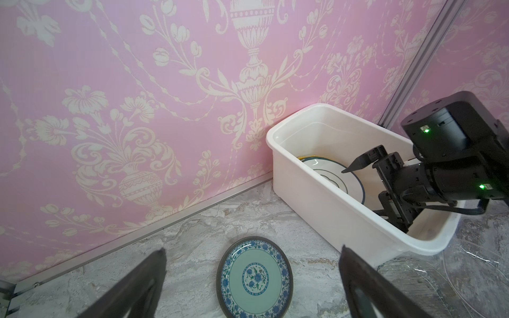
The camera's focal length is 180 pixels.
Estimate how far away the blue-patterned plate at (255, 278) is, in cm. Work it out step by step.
True size ~ 15.1 cm
Opposite edges: (216, 277), (292, 277)
Size in the image = 292 - 216 = 76 px
Distance from the camera = focal length * true size / size in the image = 180 * 15.1 / 76 = 35.8 cm
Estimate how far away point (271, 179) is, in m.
0.545
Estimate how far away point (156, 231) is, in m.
0.440
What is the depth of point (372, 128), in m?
0.428
